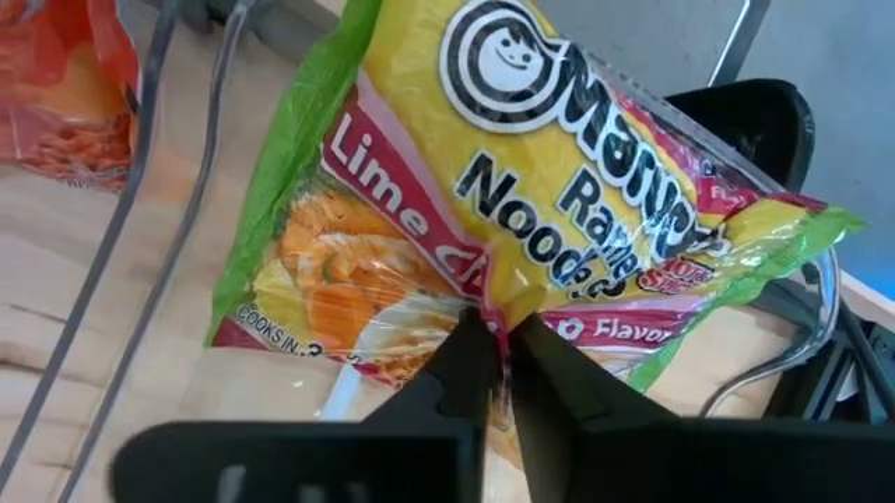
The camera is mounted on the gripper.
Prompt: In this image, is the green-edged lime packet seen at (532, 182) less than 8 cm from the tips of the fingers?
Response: yes

